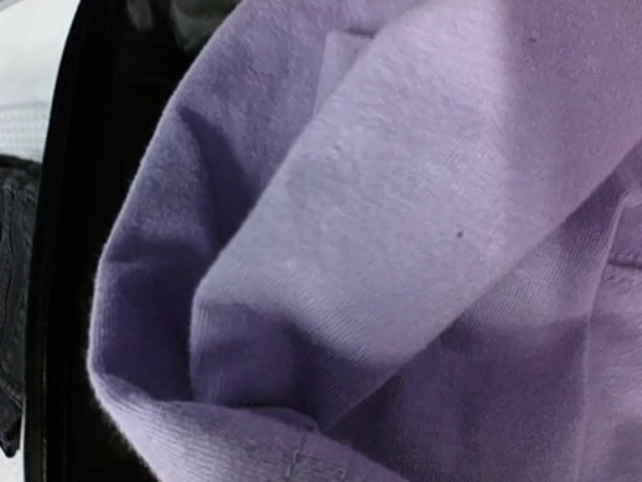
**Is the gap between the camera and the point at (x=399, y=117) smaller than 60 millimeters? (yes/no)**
No

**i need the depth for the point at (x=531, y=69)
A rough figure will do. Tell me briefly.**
The point at (x=531, y=69) sits 86 millimeters from the camera.

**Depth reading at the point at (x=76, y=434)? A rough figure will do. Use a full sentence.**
From where the picture was taken, the point at (x=76, y=434) is about 184 millimeters away.

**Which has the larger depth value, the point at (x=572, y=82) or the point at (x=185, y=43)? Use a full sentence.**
In terms of distance to the camera, between the point at (x=572, y=82) and the point at (x=185, y=43) the larger belongs to the point at (x=185, y=43).

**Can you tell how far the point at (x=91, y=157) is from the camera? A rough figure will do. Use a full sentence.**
The distance between the lens and the point at (x=91, y=157) is 190 millimeters.

